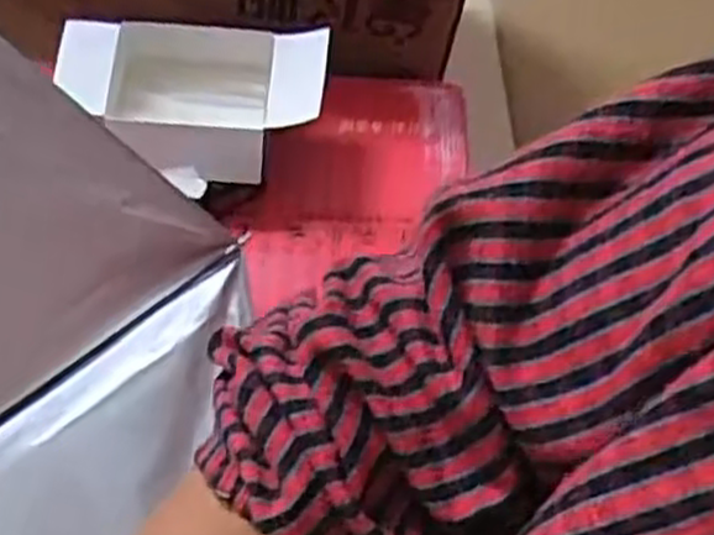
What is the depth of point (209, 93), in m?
0.71
